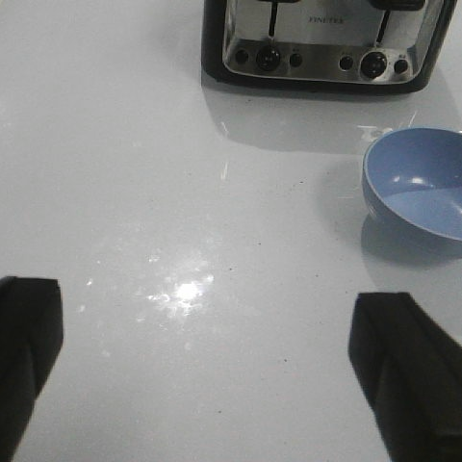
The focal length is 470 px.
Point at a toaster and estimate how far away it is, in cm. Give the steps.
Position in the image: (356, 45)
Endpoints: (202, 46), (440, 46)
Apparent size = 440 - 202 = 238 px
Physical size: about 25.8 cm
Depth = focal length * physical size / apparent size = 470 * 25.8 / 238 = 50.9 cm
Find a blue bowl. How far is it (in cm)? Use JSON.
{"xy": [447, 192], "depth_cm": 45.0}
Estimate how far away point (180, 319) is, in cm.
36.4
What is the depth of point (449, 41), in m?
0.66
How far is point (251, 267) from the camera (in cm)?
39.9
